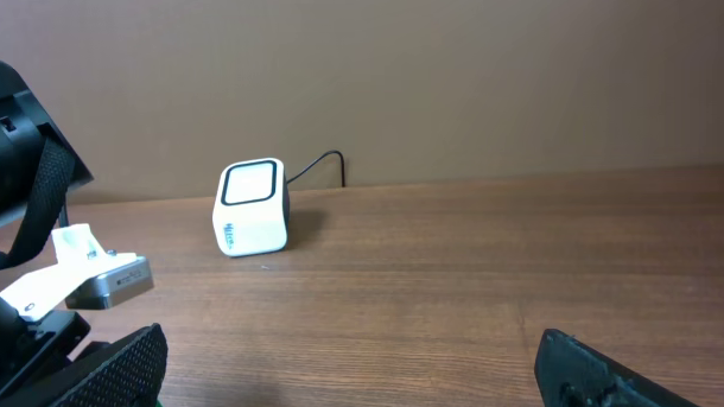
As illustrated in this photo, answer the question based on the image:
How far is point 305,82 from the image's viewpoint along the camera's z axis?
57.5 cm

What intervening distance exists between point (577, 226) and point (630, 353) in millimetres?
193

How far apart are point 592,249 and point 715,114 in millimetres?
304

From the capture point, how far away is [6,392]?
0.166 metres

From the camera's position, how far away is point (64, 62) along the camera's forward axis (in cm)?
60.9

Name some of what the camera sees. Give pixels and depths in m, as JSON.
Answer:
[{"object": "plain brown wall", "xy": [450, 76], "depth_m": 0.545}]

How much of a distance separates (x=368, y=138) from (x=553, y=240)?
301 millimetres

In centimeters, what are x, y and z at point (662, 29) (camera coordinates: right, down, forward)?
(37.4, -21.7, 48.7)

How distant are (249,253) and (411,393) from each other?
28.0cm

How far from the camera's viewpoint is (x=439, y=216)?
0.521m

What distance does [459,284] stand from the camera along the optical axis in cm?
39.1

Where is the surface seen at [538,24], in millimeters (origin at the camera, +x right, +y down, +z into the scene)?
(227, -231, 501)

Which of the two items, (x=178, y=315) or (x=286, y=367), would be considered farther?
(x=178, y=315)

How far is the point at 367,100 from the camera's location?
57.6 cm

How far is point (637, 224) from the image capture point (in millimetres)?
446

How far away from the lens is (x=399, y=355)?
32.1cm

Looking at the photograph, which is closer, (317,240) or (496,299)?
(496,299)

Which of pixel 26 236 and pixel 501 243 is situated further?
pixel 501 243
